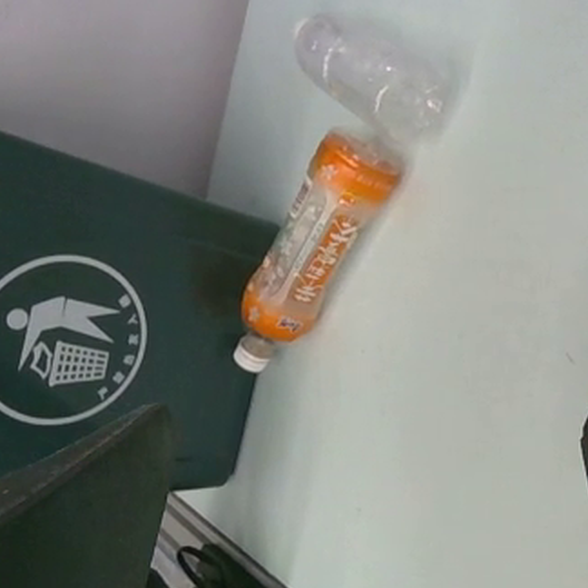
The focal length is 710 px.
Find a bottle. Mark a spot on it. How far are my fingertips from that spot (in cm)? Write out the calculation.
Where the fingertips would meet: pixel (378, 415), depth ≈ 14.9 cm
Bottle: pixel (382, 80), depth ≈ 49.5 cm
Forward = object depth - fingertip depth = 49.5 - 14.9 = 34.6 cm
Right of the fingertips ≈ 0.0 cm
Down from the fingertips ≈ -19.4 cm
Distance = √(forward² + right² + down²) = √(34.6² + 0.0² + (-19.4)²) = 39.7 cm
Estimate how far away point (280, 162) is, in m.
0.694
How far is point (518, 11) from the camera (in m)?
0.493
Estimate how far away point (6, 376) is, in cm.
50.8
